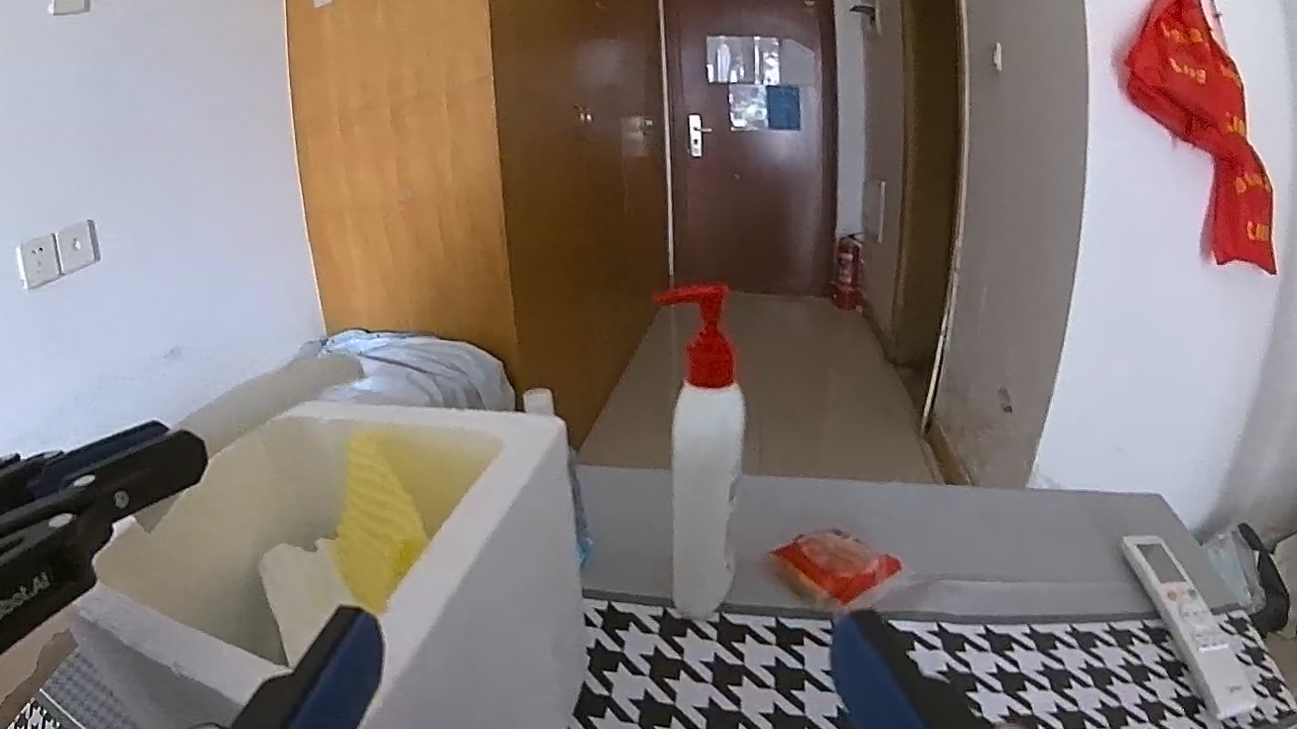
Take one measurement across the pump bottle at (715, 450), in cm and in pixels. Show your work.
True span ≈ 3.9 cm
Edges: (670, 452), (742, 449)
Apparent span = √((742 − 670)² + (452 − 449)²) = 72 px
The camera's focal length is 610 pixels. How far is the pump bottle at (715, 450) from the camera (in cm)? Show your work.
Depth = focal length × true span / apparent span = 610 × 3.9 / 72 = 33.0 cm
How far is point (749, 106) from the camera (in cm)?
313.7
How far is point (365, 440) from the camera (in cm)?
25.5
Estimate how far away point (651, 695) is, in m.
0.317
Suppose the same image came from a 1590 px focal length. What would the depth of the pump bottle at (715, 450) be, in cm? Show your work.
Depth = focal length × true span / apparent span = 1590 × 3.9 / 72 = 86.1 cm
